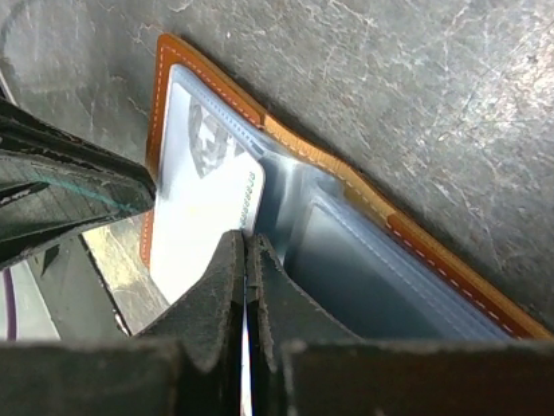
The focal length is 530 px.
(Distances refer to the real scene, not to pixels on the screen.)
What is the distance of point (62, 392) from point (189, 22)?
148mm

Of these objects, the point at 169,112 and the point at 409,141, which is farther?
the point at 169,112

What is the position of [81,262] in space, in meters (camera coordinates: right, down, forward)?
(-0.115, 0.032, 0.304)

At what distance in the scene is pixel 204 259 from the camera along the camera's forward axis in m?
0.174

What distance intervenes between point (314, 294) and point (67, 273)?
0.233 metres

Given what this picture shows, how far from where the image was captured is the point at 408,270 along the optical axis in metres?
0.115

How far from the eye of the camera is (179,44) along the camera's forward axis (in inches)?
6.49

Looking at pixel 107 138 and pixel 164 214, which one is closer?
pixel 164 214

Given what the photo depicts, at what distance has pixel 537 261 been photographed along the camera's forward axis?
0.323 ft

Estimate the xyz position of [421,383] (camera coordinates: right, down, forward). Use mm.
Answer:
(9, 11, 33)

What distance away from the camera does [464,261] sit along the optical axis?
11.0 centimetres

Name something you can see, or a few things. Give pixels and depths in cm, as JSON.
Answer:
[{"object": "white credit card", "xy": [203, 193], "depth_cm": 16.5}]

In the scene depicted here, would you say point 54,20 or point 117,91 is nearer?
point 117,91

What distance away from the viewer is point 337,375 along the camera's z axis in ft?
0.110

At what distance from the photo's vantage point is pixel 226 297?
0.317ft

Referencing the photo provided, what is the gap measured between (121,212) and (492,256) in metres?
0.126

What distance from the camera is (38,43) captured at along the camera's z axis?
0.896 feet

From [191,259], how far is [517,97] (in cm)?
12.0
